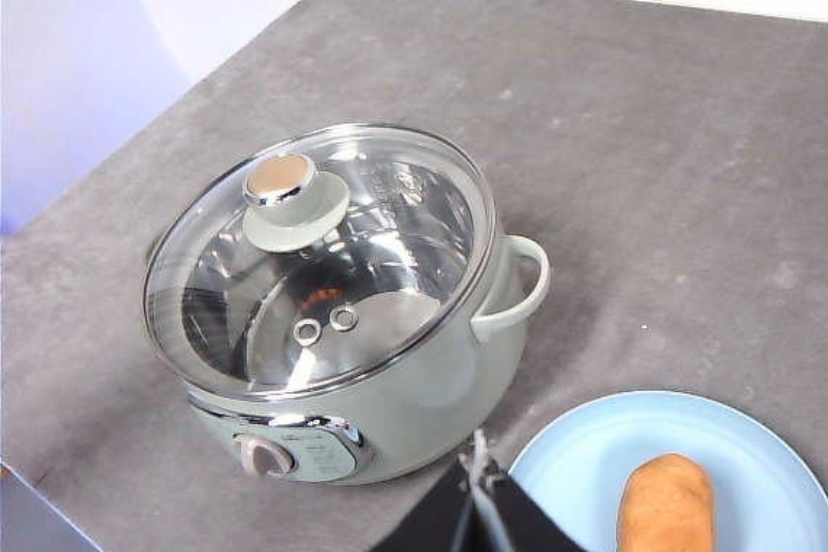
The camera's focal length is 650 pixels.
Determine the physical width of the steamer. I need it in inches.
Maybe 9.0 inches.
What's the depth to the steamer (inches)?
Around 15.7 inches.
